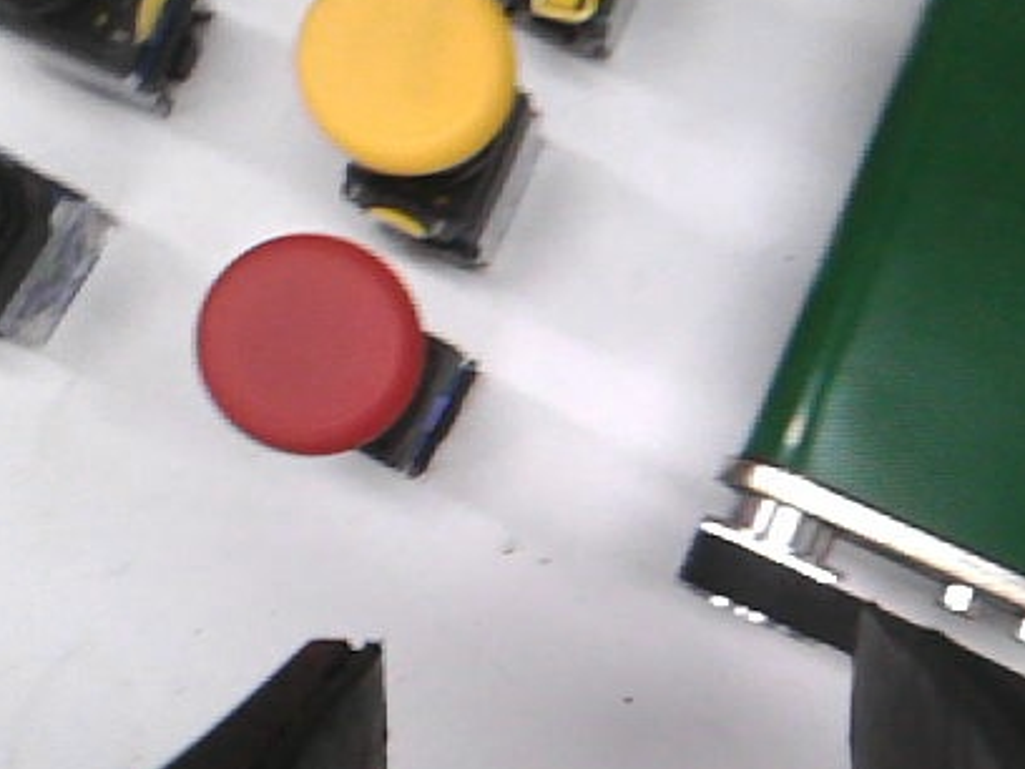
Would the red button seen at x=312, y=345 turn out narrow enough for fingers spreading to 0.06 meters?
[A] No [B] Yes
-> B
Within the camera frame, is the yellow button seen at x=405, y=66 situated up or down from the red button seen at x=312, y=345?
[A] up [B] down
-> A
